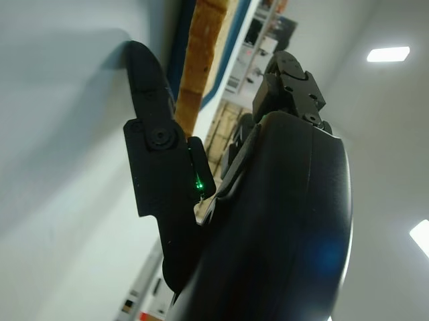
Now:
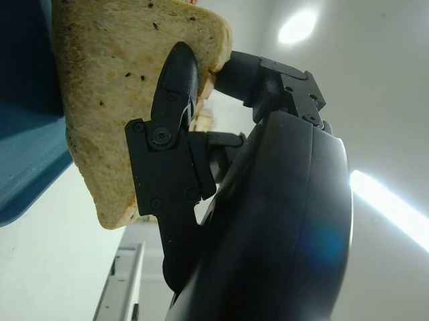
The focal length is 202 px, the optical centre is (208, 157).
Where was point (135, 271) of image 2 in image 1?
hidden
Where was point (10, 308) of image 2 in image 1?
[128, 204]
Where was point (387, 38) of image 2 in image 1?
out of view
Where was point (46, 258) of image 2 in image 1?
hidden
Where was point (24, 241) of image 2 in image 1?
hidden
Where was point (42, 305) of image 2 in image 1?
[136, 217]
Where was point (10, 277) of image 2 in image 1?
hidden
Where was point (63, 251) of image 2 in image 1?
hidden
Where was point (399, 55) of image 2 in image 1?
out of view
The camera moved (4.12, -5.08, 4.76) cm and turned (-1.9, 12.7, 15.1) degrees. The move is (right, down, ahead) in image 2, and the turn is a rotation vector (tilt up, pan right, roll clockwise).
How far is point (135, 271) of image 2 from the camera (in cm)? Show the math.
Same point in image 1: hidden, so can't triangulate
Estimated depth ≈ 119.6 cm
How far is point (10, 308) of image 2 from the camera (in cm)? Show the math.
Same point in image 1: (128, 204)
Lens distortion: too large to triangulate
Estimated depth ≈ 15.4 cm
